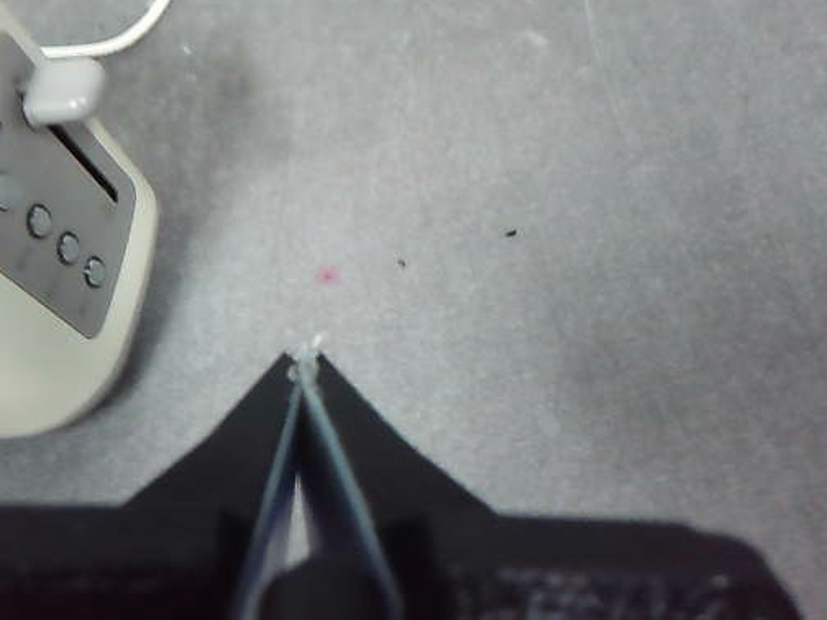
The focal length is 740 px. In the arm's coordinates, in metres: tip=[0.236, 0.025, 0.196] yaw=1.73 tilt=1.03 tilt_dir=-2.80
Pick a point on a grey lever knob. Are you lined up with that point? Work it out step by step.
Grey lever knob: pixel (64, 89)
Spot straight below the gripper: (450, 575)
Offset right in the image ≈ -0.112 m
Offset up in the image ≈ 0.147 m
Image right, in the arm's axes = (cos(yaw), sin(yaw)) = (cos(1.73), sin(1.73)) = (-0.159, 0.987)
Image up, in the arm's axes = (-sin(yaw), cos(yaw)) = (-0.987, -0.159)
Move = offset right × image right + offset up × image up = -0.112 × (-0.159, 0.987) + 0.147 × (-0.987, -0.159) = (-0.127, -0.134) m
New position = tip + move = (0.236, 0.025) + (-0.127, -0.134) = (0.109, -0.109) m
Distance to move = √((-0.127)² + (-0.134)²) = 0.185 m
Lined up (within 0.02 m)? 0.185 ≥ 0.02, so no
